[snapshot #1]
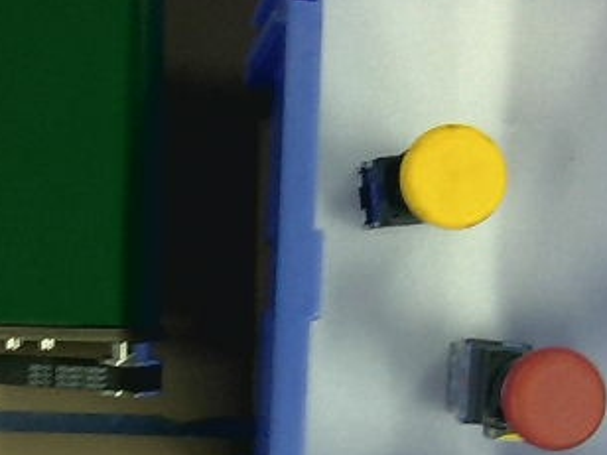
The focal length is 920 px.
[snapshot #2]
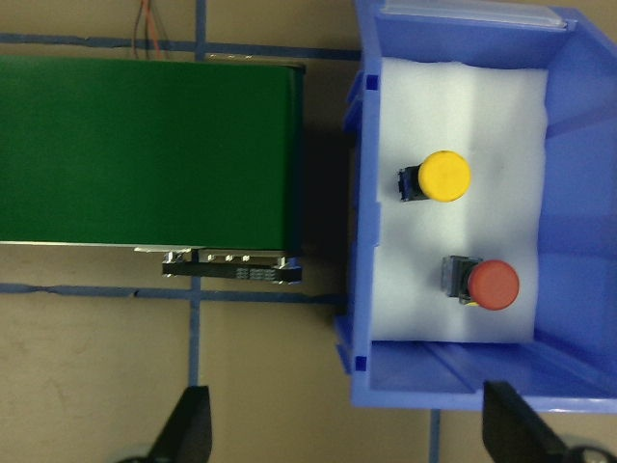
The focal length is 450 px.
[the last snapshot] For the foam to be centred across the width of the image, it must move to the left.
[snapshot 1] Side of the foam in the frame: right.
